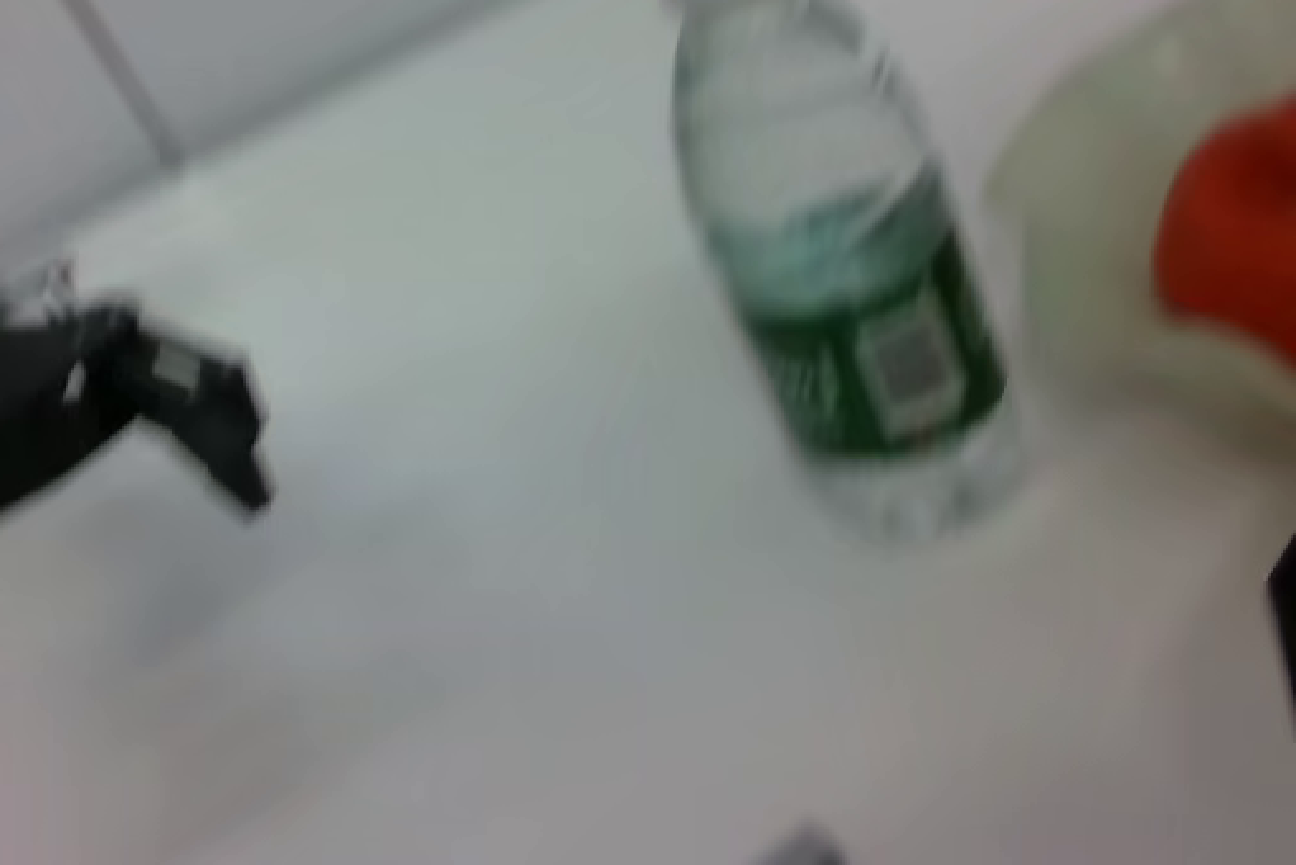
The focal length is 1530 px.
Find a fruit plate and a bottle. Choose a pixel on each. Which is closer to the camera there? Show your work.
Fruit plate: at (1084, 173), depth ≈ 43.7 cm
Bottle: at (815, 191), depth ≈ 34.9 cm
Depths: 34.9 < 43.7
Answer: bottle
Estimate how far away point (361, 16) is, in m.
0.87
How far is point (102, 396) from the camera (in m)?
0.39
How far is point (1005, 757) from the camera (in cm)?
33.7
